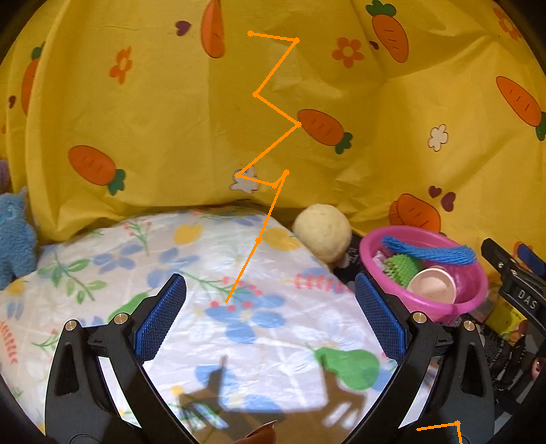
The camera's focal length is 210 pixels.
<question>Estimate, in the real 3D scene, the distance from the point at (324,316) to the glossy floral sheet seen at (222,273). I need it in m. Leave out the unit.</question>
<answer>0.169</answer>
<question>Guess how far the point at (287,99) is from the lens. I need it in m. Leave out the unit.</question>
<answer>0.443</answer>
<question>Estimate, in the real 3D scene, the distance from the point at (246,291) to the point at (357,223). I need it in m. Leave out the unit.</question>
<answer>0.459</answer>
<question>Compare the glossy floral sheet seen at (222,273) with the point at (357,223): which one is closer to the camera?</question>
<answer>glossy floral sheet seen at (222,273)</answer>
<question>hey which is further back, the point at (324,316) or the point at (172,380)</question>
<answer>point at (324,316)</answer>
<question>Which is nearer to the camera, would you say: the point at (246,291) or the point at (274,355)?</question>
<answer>point at (274,355)</answer>
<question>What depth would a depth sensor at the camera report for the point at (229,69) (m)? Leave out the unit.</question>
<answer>0.296</answer>
